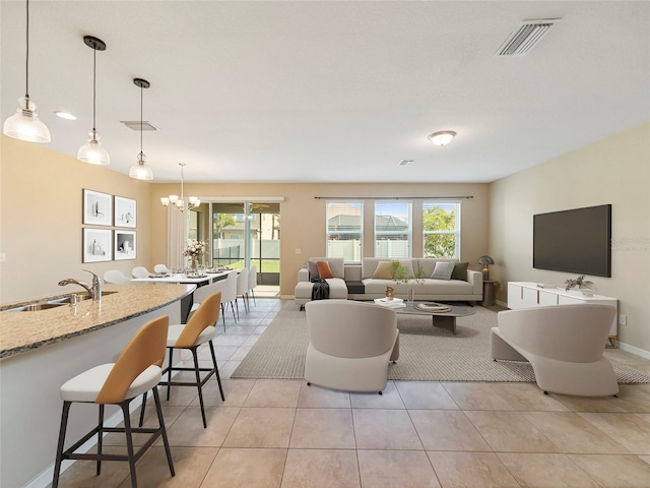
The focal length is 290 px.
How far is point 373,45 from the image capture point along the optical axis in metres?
2.03

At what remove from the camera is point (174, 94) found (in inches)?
106

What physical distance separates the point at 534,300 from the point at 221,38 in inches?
201

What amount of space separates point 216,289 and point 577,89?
4398 millimetres

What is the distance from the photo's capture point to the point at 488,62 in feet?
7.29

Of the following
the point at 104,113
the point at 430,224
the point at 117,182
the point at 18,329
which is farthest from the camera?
the point at 430,224

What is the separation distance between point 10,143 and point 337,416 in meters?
5.28

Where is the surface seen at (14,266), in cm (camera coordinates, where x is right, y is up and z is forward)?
(-422, -31, 389)

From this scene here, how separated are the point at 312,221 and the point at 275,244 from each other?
1117 mm

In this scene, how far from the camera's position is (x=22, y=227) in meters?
3.97

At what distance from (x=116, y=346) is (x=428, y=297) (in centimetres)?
522

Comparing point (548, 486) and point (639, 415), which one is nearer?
point (548, 486)

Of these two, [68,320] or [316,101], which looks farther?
[316,101]

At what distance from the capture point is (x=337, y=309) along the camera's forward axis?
2.39 metres

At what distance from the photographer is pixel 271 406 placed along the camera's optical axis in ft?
7.72

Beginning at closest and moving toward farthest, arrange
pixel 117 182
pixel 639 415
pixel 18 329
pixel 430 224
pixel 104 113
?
pixel 18 329, pixel 639 415, pixel 104 113, pixel 117 182, pixel 430 224

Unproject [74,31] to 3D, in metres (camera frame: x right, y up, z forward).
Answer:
(-1.67, 1.42, 1.91)

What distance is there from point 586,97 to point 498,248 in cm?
409

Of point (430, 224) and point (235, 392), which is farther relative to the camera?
point (430, 224)

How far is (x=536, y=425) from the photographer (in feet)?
6.91

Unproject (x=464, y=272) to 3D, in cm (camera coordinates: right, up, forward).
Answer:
(301, -62, 617)

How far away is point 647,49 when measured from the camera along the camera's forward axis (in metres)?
2.06

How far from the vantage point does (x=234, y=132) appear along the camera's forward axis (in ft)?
12.1
